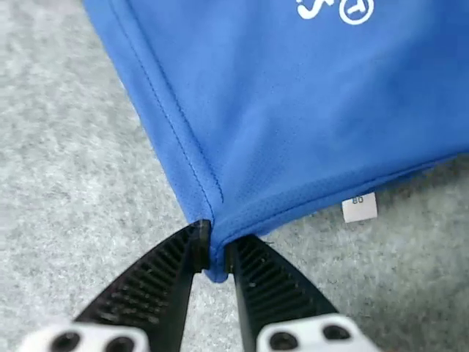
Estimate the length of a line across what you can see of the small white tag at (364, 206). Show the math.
Physical span ≈ 1.4 cm
Edge pixels: (343, 211), (377, 204)
Span in pixels = √((377 − 343)² + (211 − 204)²) = 35 px
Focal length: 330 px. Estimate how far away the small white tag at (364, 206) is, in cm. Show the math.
Depth = focal length × physical span ÷ span in pixels = 330 × 1.4 ÷ 35 = 13.2 cm
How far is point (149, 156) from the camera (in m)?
0.15
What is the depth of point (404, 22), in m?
0.12
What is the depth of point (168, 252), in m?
0.11
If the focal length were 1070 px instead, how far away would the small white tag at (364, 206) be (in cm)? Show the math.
Depth = focal length × physical span ÷ span in pixels = 1070 × 1.4 ÷ 35 = 42.8 cm
